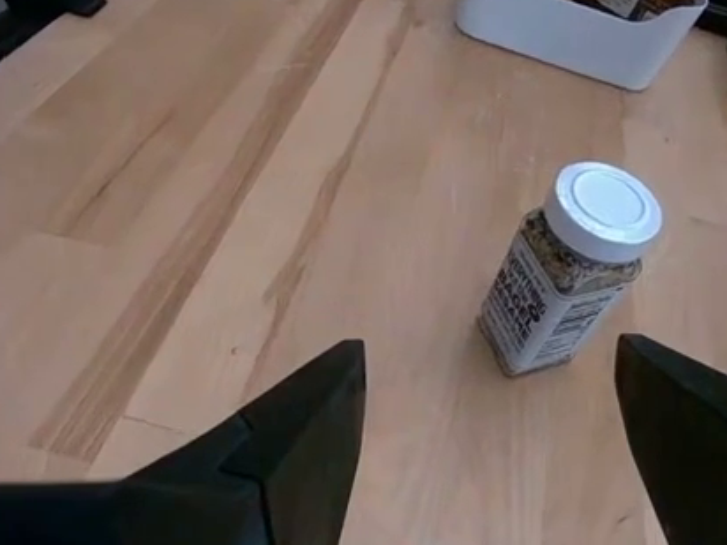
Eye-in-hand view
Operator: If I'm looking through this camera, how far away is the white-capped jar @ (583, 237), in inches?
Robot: 8.5 in
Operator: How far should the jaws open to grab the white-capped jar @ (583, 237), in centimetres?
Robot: 5.1 cm
